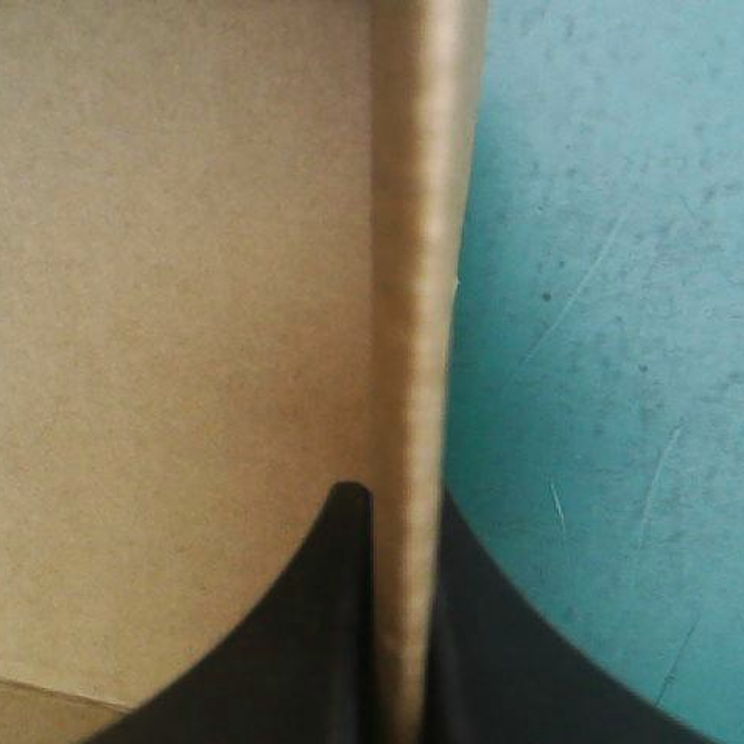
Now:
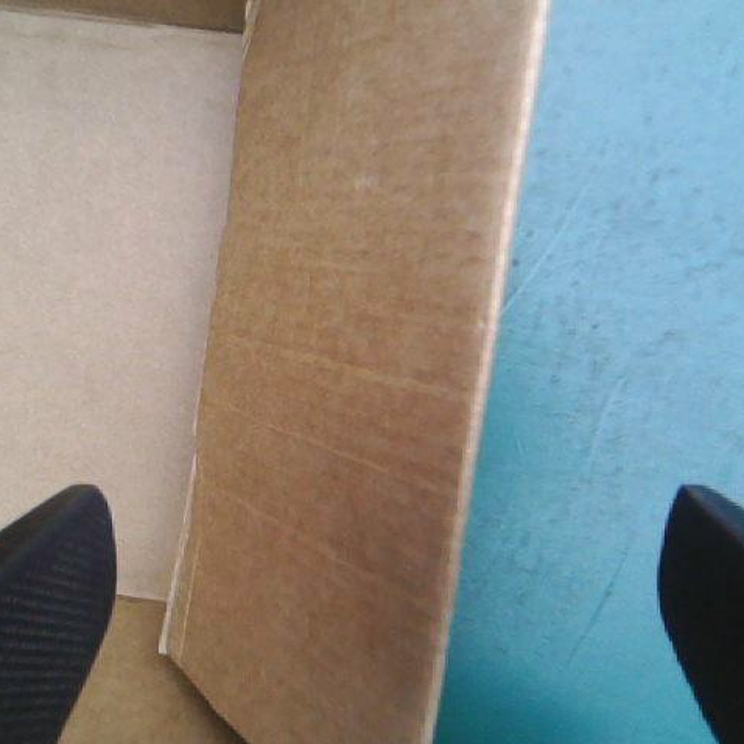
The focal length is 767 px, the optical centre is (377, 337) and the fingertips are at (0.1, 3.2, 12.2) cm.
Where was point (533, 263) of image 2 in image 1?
[566, 297]
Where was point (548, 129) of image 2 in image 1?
[581, 146]
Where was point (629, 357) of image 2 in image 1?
[687, 403]
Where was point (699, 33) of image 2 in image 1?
out of view
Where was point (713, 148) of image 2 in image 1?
out of view
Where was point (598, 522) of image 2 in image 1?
[655, 595]
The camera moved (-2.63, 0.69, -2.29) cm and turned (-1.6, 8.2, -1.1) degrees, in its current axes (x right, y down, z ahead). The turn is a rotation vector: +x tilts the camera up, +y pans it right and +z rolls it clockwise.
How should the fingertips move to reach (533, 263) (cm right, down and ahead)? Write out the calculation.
In image 1: (566, 297)
Lens distortion: small
With the camera's turn undone = (566, 297) rotated by (1.6, -8.2, 1.1) degrees = (454, 279)
Parallax in x = 454 - 533 = -79 px
Pixels from centre = 454 - 377 = 77 px
Depth = (focal length * move right - pixels from centre * move ahead) / parallax = (767 * (-2.63) - 77 * (-2.29)) / (-79) = (-2017.21 - (-176.33)) / (-79) = -1840.88 / (-79) = 23.3 cm
Right of the camera = (x - centre x) * depth / focal length = (533 - 377) * 23.3 / 767 = 4.7 cm
Down from the camera = (y - centre y) * depth / focal length = (263 - 337) * 23.3 / 767 = -2.2 cm
From the fingertips = (right, down, depth) - fingertips = (4.7, -2.2, 23.3) - (0.1, 3.2, 12.2) = (4.6, -5.4, 11.1) cm
Between the fingers? no
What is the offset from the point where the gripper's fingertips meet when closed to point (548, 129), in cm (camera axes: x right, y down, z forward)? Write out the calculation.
In image 1: (581, 146)
Lens distortion: small
With the camera's turn undone = (581, 146) rotated by (1.6, -8.2, 1.1) degrees = (472, 131)
Parallax in x = 472 - 548 = -76 px
Pixels from centre = 472 - 377 = 95 px
Depth = (focal length * move right - pixels from centre * move ahead) / parallax = (767 * (-2.63) - 95 * (-2.29)) / (-76) = (-2017.21 - (-217.55)) / (-76) = -1799.66 / (-76) = 23.7 cm
Right of the camera = (x - centre x) * depth / focal length = (548 - 377) * 23.7 / 767 = 5.3 cm
Down from the camera = (y - centre y) * depth / focal length = (129 - 337) * 23.7 / 767 = -6.4 cm
From the fingertips = (right, down, depth) - fingertips = (5.3, -6.4, 23.7) - (0.1, 3.2, 12.2) = (5.2, -9.6, 11.5) cm
Between the fingers? no
